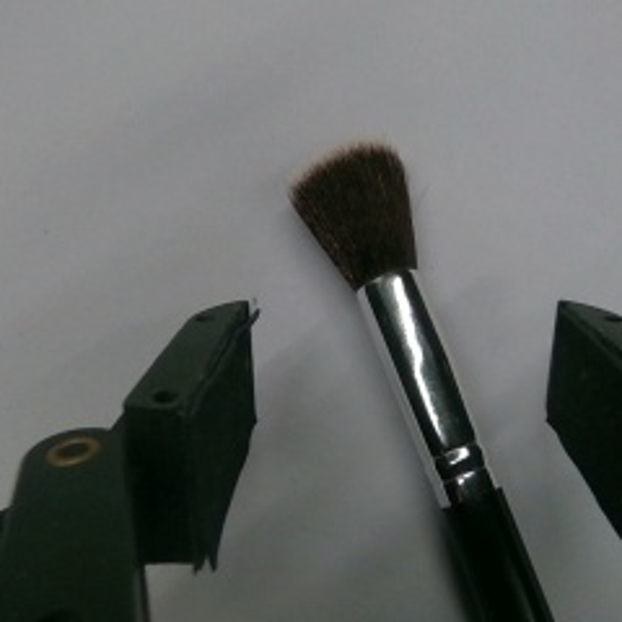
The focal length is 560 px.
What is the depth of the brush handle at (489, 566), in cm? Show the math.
Real size ≈ 1.2 cm
Endpoints: (467, 575), (525, 554)
Size in pixels = √((525 - 467)² + (575 - 554)²) = 62 px
Distance = focal length · real size / size in pixels = 560 · 1.2 / 62 = 10.8 cm
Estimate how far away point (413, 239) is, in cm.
12.9
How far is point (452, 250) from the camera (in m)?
0.13
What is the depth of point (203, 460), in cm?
7.2
